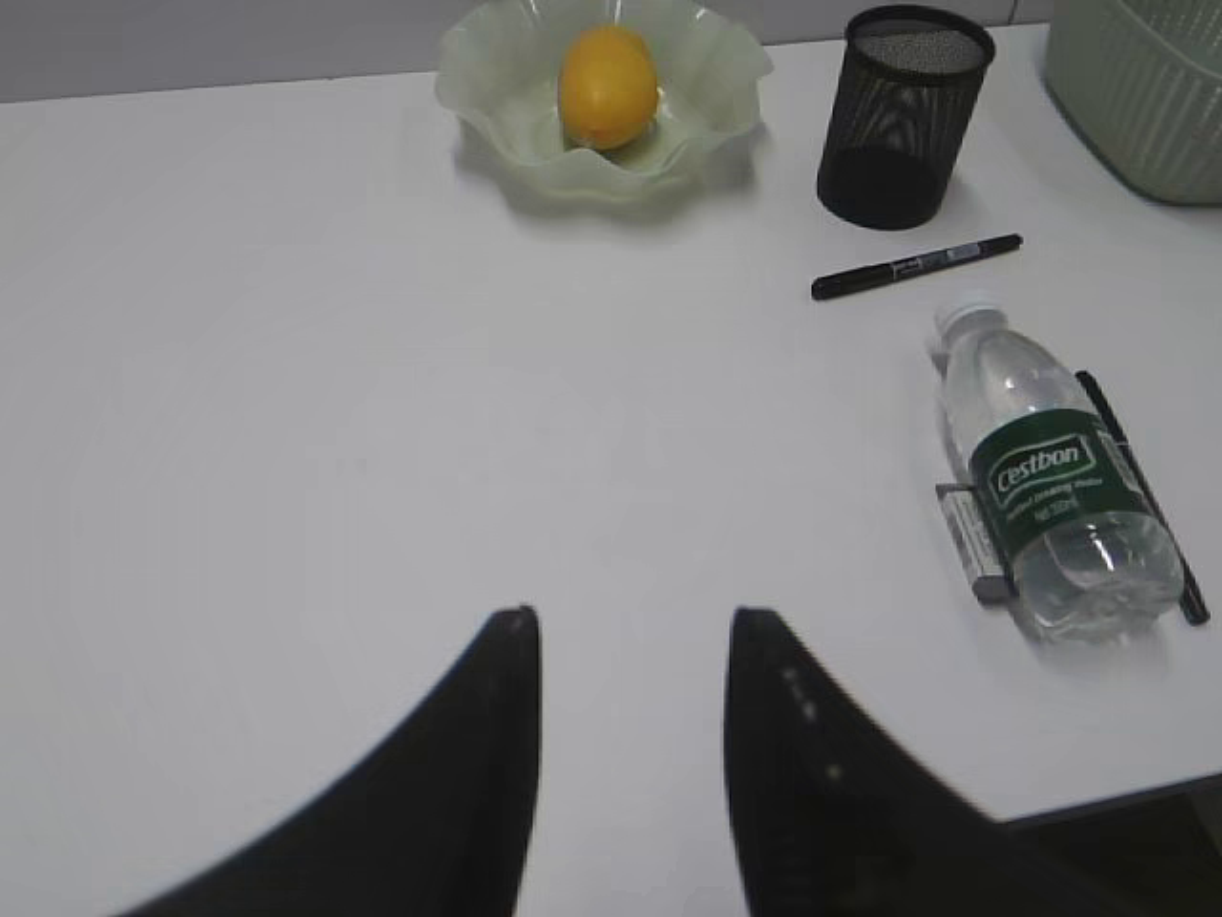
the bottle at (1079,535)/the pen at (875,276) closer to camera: bottle
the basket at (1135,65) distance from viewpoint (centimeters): 57
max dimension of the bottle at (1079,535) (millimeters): 169
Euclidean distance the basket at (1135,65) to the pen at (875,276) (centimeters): 22
